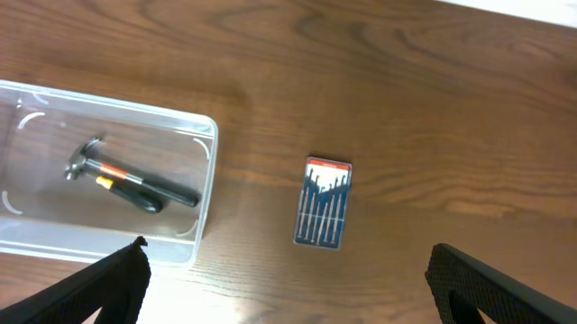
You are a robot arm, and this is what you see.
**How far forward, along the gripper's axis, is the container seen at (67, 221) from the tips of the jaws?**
26.5 cm

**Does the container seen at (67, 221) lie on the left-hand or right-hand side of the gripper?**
left

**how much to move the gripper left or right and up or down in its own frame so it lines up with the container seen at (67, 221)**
31.3 cm to the left / 17.9 cm down

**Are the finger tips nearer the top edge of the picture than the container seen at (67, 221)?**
no

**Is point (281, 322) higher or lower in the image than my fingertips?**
lower

